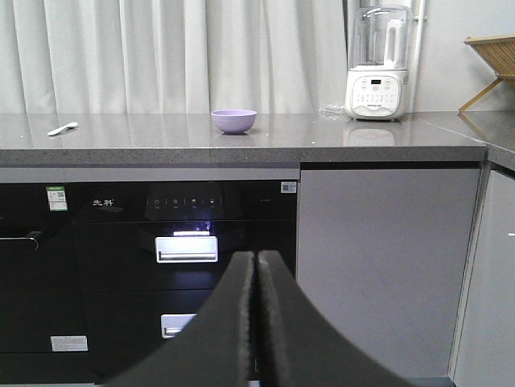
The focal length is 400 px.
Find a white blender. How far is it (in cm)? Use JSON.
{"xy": [378, 78], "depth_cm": 128.2}
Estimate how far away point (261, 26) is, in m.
1.465
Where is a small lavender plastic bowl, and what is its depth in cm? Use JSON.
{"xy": [231, 121], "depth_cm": 110.5}
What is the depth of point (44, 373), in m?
1.192
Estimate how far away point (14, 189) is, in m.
1.019
